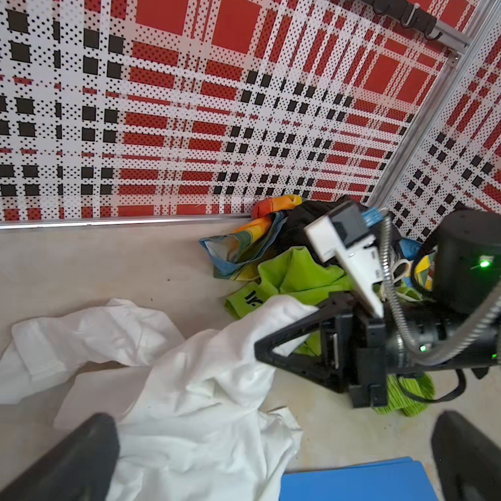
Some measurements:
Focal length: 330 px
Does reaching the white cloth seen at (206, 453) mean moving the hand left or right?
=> left
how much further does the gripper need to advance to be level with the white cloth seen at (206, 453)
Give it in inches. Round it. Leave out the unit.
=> 5
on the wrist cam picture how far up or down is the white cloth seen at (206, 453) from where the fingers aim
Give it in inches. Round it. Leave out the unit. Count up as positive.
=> -9
